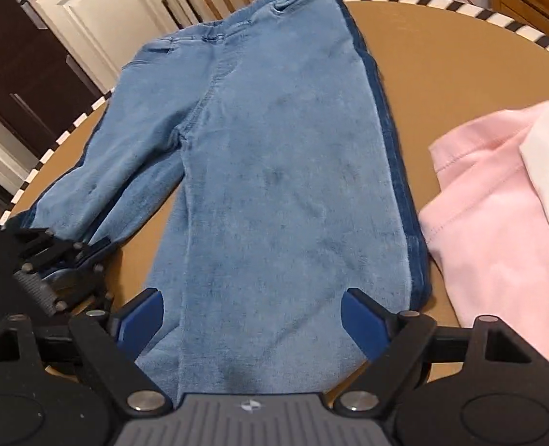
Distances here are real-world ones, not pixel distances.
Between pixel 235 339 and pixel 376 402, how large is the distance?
15.3cm

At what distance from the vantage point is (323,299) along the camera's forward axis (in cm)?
19.9

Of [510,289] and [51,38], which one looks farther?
[51,38]

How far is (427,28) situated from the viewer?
360 mm

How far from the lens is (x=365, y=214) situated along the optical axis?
0.222 m

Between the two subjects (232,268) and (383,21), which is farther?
(383,21)

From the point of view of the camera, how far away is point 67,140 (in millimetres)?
554

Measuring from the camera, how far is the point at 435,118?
0.945ft

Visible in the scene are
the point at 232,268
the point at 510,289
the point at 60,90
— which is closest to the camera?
the point at 510,289

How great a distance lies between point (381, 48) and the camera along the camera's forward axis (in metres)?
0.368

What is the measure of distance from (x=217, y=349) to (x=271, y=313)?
0.037m

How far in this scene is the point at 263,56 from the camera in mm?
389

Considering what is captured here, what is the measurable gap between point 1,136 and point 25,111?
230 millimetres

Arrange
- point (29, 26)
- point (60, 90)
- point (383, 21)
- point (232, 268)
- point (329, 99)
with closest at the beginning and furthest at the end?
point (232, 268) → point (329, 99) → point (383, 21) → point (29, 26) → point (60, 90)

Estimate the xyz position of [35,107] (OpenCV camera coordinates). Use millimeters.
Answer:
(-1395, -677, 1699)

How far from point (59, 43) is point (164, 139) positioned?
1.680 metres

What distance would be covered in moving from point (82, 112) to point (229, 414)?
7.126ft

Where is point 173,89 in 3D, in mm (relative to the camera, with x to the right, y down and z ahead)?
(-128, -171, 428)

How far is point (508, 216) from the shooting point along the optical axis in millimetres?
181

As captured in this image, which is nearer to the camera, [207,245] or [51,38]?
[207,245]

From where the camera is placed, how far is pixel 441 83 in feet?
1.005

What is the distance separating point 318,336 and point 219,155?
18.7cm

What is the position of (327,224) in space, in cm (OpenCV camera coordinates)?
(3.4, 0.1, 23.0)
